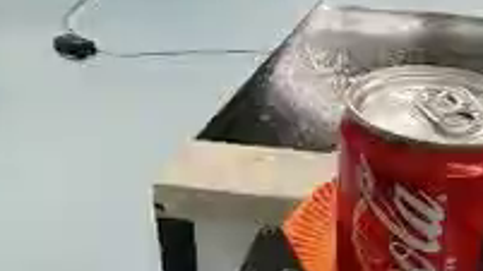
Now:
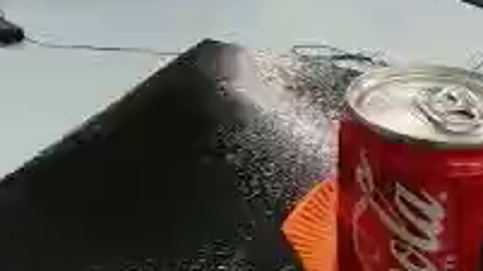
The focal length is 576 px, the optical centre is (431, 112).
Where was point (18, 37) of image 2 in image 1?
[91, 50]
